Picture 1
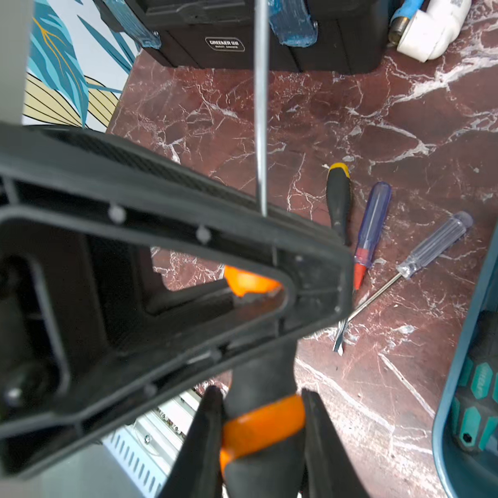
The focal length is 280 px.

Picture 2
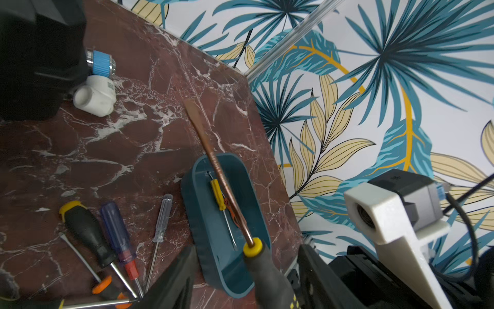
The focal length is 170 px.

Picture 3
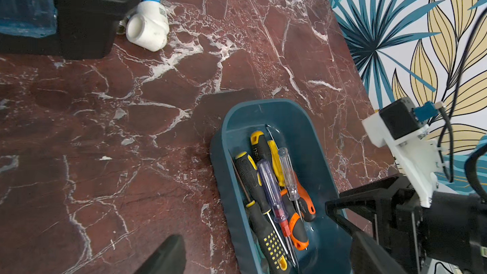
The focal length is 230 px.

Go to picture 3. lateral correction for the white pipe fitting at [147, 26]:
6in left.
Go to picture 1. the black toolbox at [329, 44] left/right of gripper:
Right.
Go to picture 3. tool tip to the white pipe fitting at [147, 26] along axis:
9in.
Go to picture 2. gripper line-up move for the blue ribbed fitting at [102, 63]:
9in left, then 3in up.
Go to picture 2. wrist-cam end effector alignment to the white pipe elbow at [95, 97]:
9in left, then 2in up.
